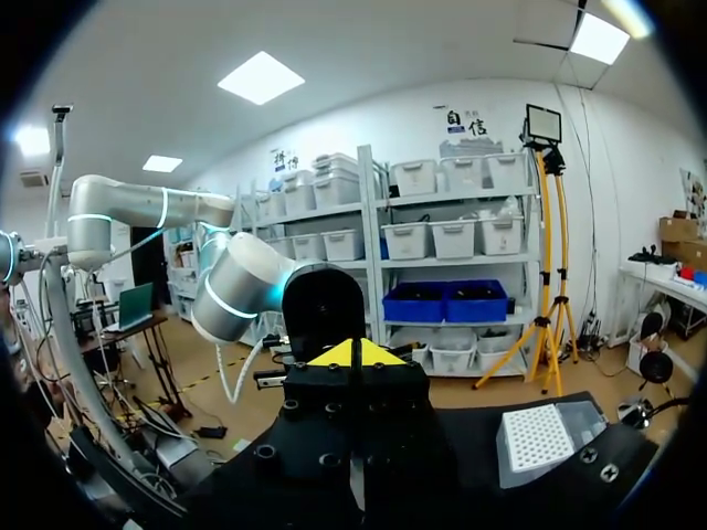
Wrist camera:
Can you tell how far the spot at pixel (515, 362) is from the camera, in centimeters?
133.5 centimeters
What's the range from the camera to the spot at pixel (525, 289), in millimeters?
1575 millimeters
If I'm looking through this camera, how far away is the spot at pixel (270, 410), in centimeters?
131.3 centimeters
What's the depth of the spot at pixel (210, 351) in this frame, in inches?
86.2 inches
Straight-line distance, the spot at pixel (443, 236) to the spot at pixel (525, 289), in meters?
0.995 meters
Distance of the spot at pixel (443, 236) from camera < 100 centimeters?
No
